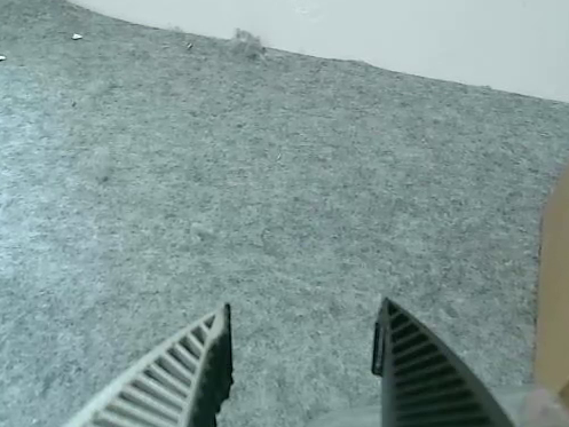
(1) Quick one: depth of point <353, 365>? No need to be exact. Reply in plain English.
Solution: It's roughly 24 cm from the lens.
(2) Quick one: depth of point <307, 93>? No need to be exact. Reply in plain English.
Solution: Maybe 42 cm.
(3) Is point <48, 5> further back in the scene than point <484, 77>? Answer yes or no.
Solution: yes
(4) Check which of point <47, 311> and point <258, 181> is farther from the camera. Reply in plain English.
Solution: Point <258, 181> is further away.
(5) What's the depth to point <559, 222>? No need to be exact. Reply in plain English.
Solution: I'd say 28 cm.
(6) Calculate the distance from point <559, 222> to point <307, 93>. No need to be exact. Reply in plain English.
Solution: Straight line: 22 cm.
